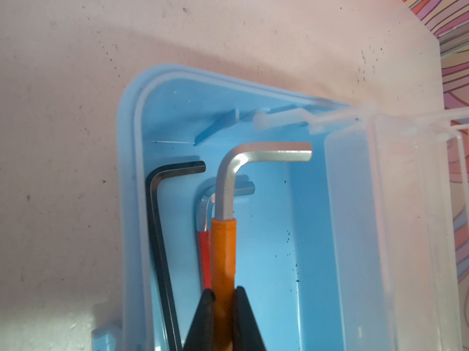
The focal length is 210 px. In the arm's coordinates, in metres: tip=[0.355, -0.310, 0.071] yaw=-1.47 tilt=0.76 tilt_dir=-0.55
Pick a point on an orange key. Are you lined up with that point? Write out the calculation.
Orange key: at (223, 251)
Going straight down, the gripper lands at: (217, 304)
Gap right in the picture ≈ -0.003 m
Gap up in the picture ≈ 0.023 m
Picture right, in the arm's axes = (cos(yaw), sin(yaw)) = (cos(-1.47), sin(-1.47)) = (0.101, -0.995)
Picture up, in the arm's axes = (-sin(yaw), cos(yaw)) = (0.995, 0.101)
Move = gap right * picture right + gap up * picture up = -0.003 * (0.101, -0.995) + 0.023 * (0.995, 0.101) = (0.023, 0.005) m
Target = tip + move = (0.355, -0.310) + (0.023, 0.005) = (0.378, -0.305) m
Distance to move = sqrt(0.023^2 + 0.005^2) = 0.024 m
Lined up (within 0.02 m)? 0.024 >= 0.02, so no
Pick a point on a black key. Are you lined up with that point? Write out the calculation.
Black key: at (158, 242)
Going straight down, the gripper lands at: (217, 304)
Gap right in the picture ≈ -0.013 m
Gap up in the picture ≈ 0.020 m
Picture right, in the arm's axes = (cos(yaw), sin(yaw)) = (cos(-1.47), sin(-1.47)) = (0.101, -0.995)
Picture up, in the arm's axes = (-sin(yaw), cos(yaw)) = (0.995, 0.101)
Move = gap right * picture right + gap up * picture up = -0.013 * (0.101, -0.995) + 0.020 * (0.995, 0.101) = (0.019, 0.015) m
Target = tip + move = (0.355, -0.310) + (0.019, 0.015) = (0.374, -0.295) m
Distance to move = sqrt(0.019^2 + 0.015^2) = 0.024 m
Lined up (within 0.02 m)? 0.024 >= 0.02, so no
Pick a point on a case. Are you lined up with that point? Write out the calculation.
Case: at (132, 194)
Going straight down, the gripper lands at: (217, 304)
Gap right in the picture ≈ -0.040 m
Gap up in the picture ≈ 0.045 m
Picture right, in the arm's axes = (cos(yaw), sin(yaw)) = (cos(-1.47), sin(-1.47)) = (0.101, -0.995)
Picture up, in the arm's axes = (-sin(yaw), cos(yaw)) = (0.995, 0.101)
Move = gap right * picture right + gap up * picture up = -0.040 * (0.101, -0.995) + 0.045 * (0.995, 0.101) = (0.041, 0.044) m
Target = tip + move = (0.355, -0.310) + (0.041, 0.044) = (0.396, -0.266) m
Distance to move = sqrt(0.041^2 + 0.044^2) = 0.060 m
Lined up (within 0.02 m)? 0.060 >= 0.02, so no
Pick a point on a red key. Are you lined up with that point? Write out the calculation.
Red key: at (203, 255)
Going straight down, the gripper lands at: (217, 304)
Gap right in the picture ≈ 0.017 m, after correcting for the viewing angle (in raw pixels, the point is left of the landing spot)
Gap up in the picture ≈ 0.010 m
Picture right, in the arm's axes = (cos(yaw), sin(yaw)) = (cos(-1.47), sin(-1.47)) = (0.101, -0.995)
Picture up, in the arm's axes = (-sin(yaw), cos(yaw)) = (0.995, 0.101)
Move = gap right * picture right + gap up * picture up = 0.017 * (0.101, -0.995) + 0.010 * (0.995, 0.101) = (0.012, -0.016) m
Target = tip + move = (0.355, -0.310) + (0.012, -0.016) = (0.367, -0.326) m
Distance to move = sqrt(0.012^2 + (-0.016)^2) = 0.02000 m
Lined up (within 0.02 m)? 0.02000 >= 0.02, so no
